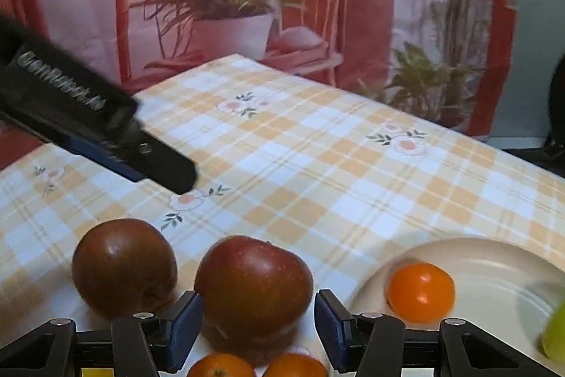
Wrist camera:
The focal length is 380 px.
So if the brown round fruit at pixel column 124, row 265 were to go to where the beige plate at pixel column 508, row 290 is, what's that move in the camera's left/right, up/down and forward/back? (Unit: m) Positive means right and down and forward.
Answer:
[0.246, 0.025, 0.015]
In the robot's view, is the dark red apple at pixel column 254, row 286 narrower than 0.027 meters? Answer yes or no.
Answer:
no
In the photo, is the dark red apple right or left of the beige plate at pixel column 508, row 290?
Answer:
left
